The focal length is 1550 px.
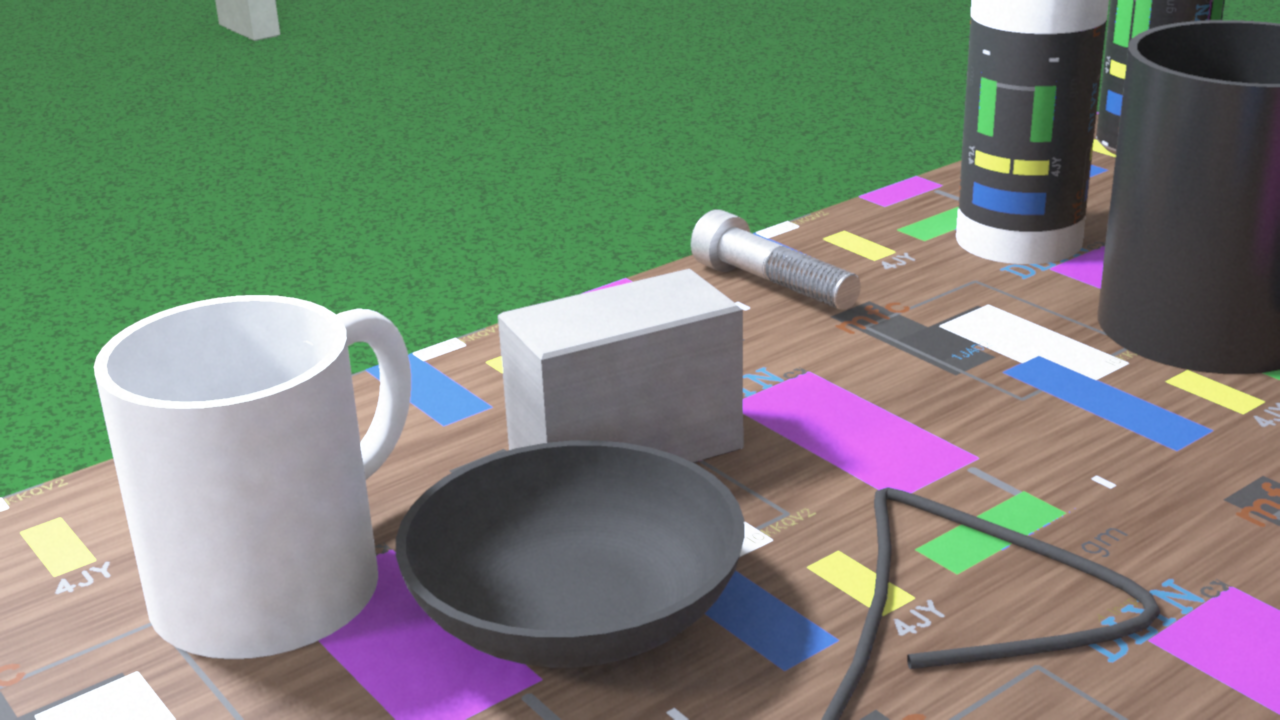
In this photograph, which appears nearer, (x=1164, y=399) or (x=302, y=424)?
(x=302, y=424)

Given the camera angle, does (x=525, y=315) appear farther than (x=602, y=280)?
No

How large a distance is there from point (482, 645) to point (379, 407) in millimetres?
116

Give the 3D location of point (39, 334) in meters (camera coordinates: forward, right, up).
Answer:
(2.103, -0.816, 0.035)

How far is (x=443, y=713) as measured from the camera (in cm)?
42.0

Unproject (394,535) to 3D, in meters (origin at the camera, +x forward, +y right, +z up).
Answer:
(0.498, -0.079, -0.056)

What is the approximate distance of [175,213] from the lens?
8.148ft

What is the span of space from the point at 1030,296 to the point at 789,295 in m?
0.099

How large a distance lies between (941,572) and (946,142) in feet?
7.459

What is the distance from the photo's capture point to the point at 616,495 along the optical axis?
48.8 centimetres

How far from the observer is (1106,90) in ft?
2.535

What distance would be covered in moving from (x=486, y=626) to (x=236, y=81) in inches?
113.51

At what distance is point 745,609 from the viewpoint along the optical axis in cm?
45.7

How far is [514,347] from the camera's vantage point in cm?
50.6

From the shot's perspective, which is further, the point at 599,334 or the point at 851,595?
the point at 599,334

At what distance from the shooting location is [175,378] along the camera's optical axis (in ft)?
1.530

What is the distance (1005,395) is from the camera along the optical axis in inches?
22.29

